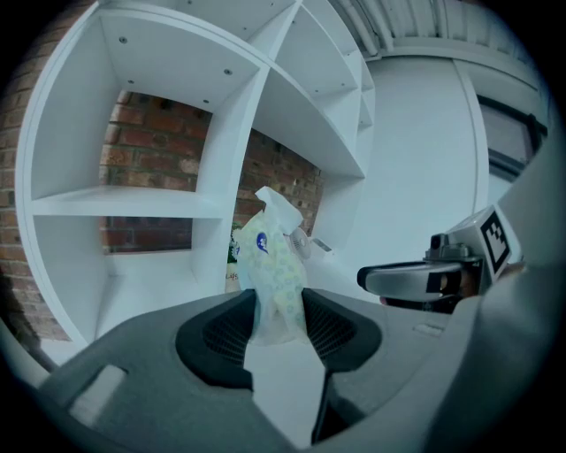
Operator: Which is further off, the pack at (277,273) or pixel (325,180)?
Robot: Pixel (325,180) is farther.
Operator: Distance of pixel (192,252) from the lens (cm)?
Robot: Around 35.8 centimeters.
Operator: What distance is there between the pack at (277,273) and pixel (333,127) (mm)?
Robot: My estimate is 394 millimeters.
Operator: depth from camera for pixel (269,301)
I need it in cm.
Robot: About 8.6 centimeters.
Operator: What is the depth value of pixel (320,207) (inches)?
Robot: Estimated at 32.7 inches.
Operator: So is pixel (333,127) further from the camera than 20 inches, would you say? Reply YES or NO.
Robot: NO
